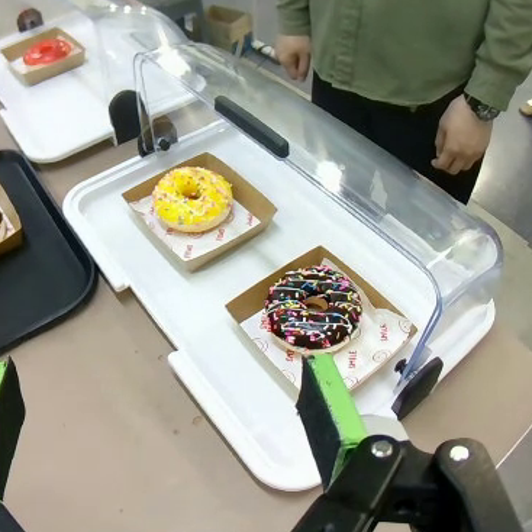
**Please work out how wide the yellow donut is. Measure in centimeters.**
9.1 cm

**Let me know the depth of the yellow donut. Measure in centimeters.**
62.5 cm

